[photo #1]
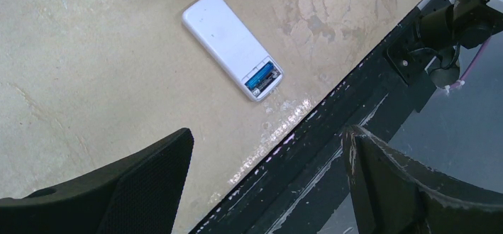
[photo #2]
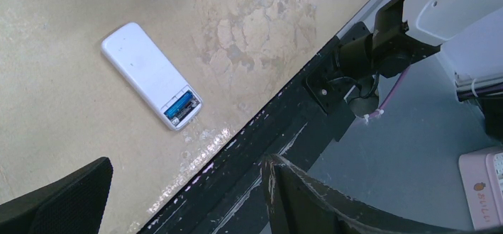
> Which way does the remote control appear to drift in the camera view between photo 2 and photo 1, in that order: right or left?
Right.
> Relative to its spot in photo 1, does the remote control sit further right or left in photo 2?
Left.
